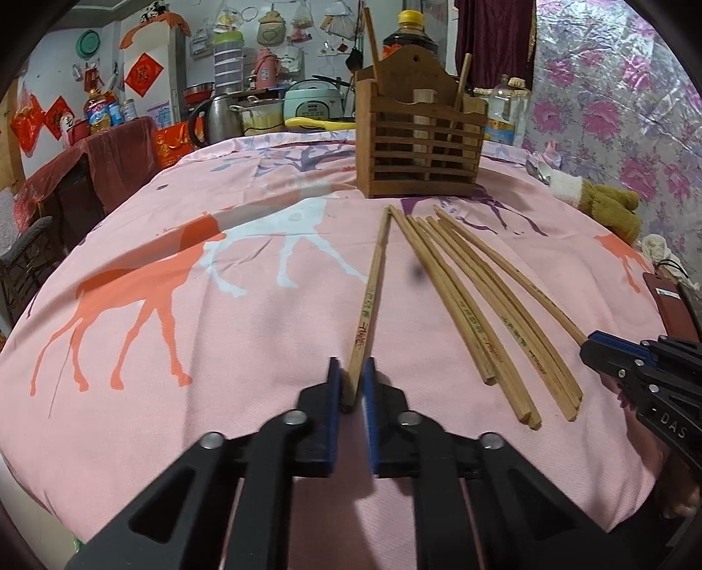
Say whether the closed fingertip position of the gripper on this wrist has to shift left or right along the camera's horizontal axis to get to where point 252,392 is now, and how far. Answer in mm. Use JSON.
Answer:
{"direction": "left", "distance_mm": 47}

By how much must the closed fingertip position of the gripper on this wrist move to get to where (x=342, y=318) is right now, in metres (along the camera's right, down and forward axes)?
(-0.006, -0.023, 0.023)

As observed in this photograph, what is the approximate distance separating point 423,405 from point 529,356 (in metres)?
0.07

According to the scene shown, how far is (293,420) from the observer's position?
0.255ft

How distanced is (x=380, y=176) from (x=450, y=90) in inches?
6.53

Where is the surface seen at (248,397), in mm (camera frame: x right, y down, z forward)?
(-49, 46, 114)

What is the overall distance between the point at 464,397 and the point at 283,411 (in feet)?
0.28

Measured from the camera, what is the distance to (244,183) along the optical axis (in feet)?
1.06

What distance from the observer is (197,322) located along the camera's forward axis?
147 mm

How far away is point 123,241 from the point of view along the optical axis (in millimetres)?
221

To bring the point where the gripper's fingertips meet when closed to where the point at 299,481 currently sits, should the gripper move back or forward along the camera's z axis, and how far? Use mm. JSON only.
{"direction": "back", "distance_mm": 44}

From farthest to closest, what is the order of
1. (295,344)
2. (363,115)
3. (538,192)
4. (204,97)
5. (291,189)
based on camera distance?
(204,97), (538,192), (291,189), (363,115), (295,344)

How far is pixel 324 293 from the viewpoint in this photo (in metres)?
0.17

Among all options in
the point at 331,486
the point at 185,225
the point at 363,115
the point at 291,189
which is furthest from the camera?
the point at 291,189

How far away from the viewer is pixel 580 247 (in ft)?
0.76

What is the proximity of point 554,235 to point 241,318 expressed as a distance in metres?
0.33

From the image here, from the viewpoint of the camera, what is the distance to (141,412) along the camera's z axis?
0.322ft

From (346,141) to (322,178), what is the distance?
0.27 m

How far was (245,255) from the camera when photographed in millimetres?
200

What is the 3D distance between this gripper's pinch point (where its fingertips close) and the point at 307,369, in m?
0.02

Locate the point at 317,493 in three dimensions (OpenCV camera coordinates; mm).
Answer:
(-13, 74, 83)

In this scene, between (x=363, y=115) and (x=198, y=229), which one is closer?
(x=198, y=229)

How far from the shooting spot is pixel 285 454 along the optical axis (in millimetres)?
64

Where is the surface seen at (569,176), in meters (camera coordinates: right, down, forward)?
(0.372, -0.210, 0.313)

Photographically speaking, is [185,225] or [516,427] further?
[185,225]

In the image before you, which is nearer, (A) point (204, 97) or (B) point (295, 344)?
(B) point (295, 344)

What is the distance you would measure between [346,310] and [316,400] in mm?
73
